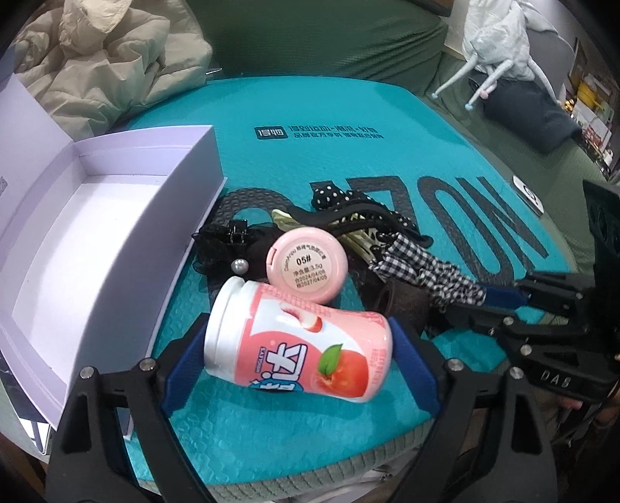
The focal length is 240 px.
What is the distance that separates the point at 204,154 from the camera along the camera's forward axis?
156 millimetres

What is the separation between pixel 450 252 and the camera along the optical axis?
0.200 meters

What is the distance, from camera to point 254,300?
9.8cm

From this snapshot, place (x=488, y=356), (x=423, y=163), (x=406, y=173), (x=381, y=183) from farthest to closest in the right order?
1. (x=423, y=163)
2. (x=406, y=173)
3. (x=381, y=183)
4. (x=488, y=356)

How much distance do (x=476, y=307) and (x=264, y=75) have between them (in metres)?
0.618

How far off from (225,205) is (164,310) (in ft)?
0.345

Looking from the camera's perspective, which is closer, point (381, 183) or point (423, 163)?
point (381, 183)

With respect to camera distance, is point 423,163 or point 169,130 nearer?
point 169,130

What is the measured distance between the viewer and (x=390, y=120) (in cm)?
36.1

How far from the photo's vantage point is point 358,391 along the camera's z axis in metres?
0.088

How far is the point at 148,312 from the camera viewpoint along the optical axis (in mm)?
118

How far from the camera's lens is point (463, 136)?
1.442 feet

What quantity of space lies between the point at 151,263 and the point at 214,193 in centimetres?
9.0

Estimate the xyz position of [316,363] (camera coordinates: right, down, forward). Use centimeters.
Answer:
(0.6, 4.8, 9.1)

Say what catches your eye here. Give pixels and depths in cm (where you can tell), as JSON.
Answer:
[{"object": "white plush toy", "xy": [500, 39]}, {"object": "pearl", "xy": [240, 266], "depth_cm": 15.1}, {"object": "pink peach gum bottle", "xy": [298, 344], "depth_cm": 9.2}, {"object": "teal mat", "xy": [348, 154], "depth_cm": 27.0}, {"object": "beige jacket", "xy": [101, 58]}, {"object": "open lavender box", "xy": [97, 216]}]

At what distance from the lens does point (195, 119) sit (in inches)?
11.68

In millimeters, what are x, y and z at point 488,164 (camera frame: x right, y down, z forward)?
(354, -160, 331)

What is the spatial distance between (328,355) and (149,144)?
0.224 meters
